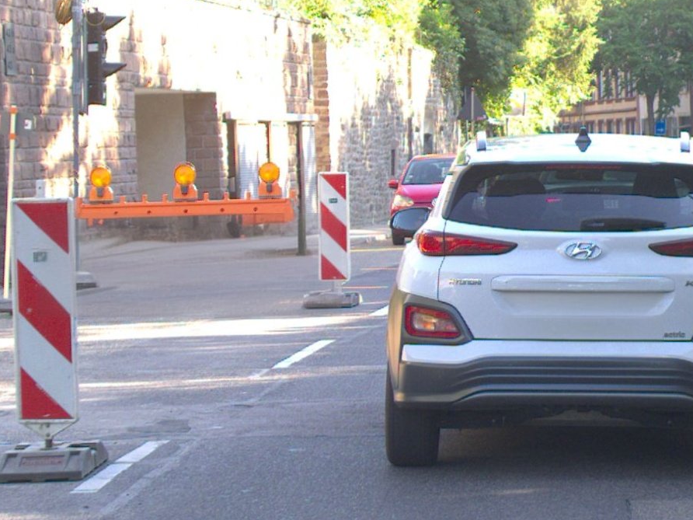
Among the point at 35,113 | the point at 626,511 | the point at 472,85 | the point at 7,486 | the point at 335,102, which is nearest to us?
the point at 626,511

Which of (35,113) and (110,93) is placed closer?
(35,113)

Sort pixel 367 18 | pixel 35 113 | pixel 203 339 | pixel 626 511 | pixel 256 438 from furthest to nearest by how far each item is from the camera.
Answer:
pixel 367 18 → pixel 35 113 → pixel 203 339 → pixel 256 438 → pixel 626 511

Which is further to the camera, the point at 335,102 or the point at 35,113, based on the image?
the point at 335,102

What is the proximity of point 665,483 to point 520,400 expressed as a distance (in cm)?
87

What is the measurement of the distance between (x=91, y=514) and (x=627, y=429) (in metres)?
2.60

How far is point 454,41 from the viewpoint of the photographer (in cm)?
6432

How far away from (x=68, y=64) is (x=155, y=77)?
403cm

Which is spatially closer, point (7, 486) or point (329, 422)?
point (7, 486)

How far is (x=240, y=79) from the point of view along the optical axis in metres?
41.5

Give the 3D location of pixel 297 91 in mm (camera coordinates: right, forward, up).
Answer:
(-842, 45853, 2880)

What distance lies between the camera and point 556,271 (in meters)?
11.4

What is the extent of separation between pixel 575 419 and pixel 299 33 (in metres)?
34.9

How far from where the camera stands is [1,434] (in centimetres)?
1434

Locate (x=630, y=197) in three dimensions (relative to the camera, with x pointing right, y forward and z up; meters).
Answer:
(1.24, 11.59, 0.27)

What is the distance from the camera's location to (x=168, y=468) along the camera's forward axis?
1261cm

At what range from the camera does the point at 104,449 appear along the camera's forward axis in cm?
1248

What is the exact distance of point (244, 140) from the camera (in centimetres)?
4167

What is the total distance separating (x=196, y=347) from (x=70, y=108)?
12.4 metres

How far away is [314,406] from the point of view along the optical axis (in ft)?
49.7

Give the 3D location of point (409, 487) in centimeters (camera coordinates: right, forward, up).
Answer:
(28, 1173, -99)

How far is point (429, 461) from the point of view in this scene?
38.9 feet

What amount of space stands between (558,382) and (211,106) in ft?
100
